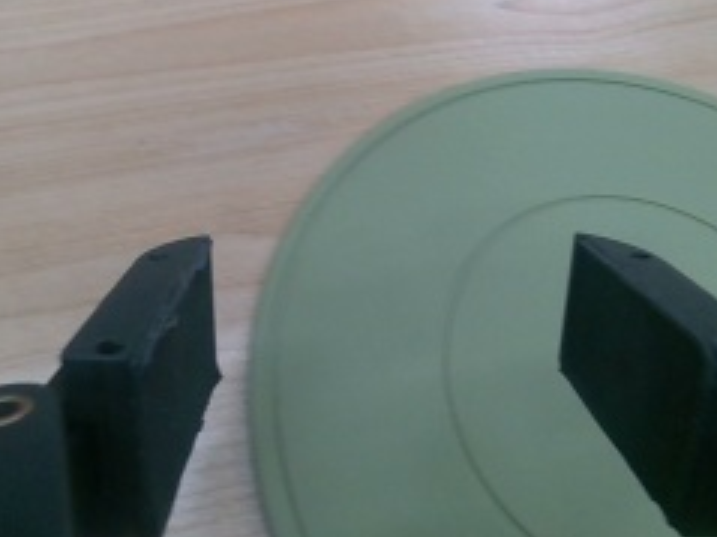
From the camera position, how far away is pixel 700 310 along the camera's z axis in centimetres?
7.8

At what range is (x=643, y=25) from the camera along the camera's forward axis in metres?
0.186

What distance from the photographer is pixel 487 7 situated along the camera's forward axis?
0.184m

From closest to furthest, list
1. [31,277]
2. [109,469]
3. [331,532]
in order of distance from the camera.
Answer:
[109,469] < [331,532] < [31,277]

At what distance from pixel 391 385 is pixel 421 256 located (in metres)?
0.031

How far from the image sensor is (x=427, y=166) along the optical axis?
158 millimetres

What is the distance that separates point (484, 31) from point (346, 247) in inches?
3.07

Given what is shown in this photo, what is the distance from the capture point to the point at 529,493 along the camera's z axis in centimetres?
12.6

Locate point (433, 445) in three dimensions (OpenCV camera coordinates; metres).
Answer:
(0.014, 0.035, 0.130)

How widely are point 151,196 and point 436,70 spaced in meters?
0.081

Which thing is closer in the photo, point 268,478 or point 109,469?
point 109,469

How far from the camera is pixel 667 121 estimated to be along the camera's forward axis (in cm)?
16.5

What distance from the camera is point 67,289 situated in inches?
5.53

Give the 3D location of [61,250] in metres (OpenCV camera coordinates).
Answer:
(-0.068, -0.004, 0.144)

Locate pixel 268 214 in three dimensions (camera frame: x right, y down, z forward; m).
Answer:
(-0.021, -0.013, 0.152)

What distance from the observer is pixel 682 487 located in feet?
0.245

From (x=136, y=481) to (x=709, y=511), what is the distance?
2.46 inches

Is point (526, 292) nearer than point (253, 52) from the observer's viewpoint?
Yes

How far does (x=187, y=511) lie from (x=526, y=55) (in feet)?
0.463

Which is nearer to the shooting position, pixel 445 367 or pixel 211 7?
pixel 445 367

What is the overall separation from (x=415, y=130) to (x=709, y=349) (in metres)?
0.103

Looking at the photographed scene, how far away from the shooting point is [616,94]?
0.168 meters

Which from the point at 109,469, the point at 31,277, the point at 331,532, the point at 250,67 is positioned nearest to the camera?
the point at 109,469
